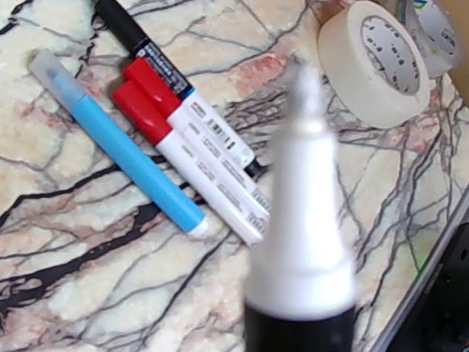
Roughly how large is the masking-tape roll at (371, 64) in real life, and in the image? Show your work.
Actual span ≈ 10.9 cm
Edge pixels: (343, 11), (405, 120)
Span in pixels = √((405 − 343)² + (120 − 11)²) = 125 px
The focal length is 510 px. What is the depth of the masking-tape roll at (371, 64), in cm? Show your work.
Distance = focal length × actual span ÷ span in pixels = 510 × 10.9 ÷ 125 = 44.5 cm
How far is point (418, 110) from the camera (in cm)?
44.4
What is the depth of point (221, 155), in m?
0.297
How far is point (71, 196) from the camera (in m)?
0.240
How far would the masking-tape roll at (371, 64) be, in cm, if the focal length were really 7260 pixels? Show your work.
Distance = focal length × actual span ÷ span in pixels = 7260 × 10.9 ÷ 125 = 633.1 cm
